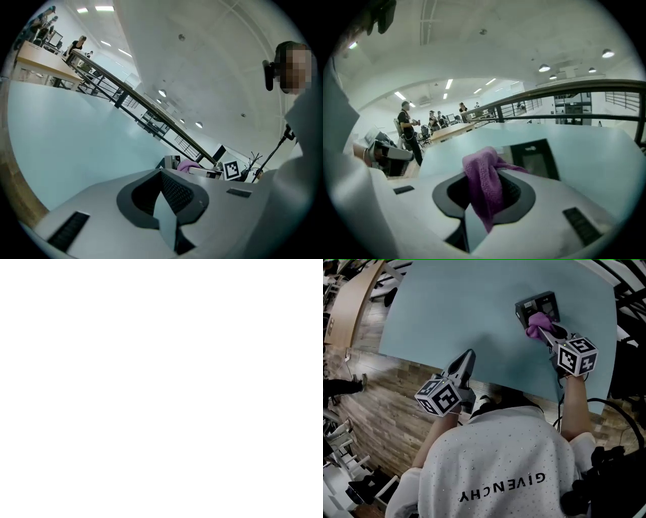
Question: Tell me the distance from the camera to the cloth located at [187, 165]. (Unit: m)
Answer: 0.27 meters

Question: Depth comparison between the point at [159, 155] and the point at [166, 87]: which is farther?
Answer: the point at [166, 87]

Question: the point at [202, 170] or the point at [171, 136] nearer to camera
Answer: the point at [202, 170]

Question: Please tell me the depth of the point at [209, 75] as seen from the camera. (Unit: m)
Answer: 2.28 meters

Question: How far is it from the point at [159, 155] over to the cloth located at [187, 165] (m)?
Answer: 0.31 meters

Question: Is the point at [189, 168] further away from the camera than the point at [183, 79]?
Answer: no

Question: Next, the distance between the point at [189, 168] and the point at [202, 170]. (Unit: m)
Answer: 0.05 meters

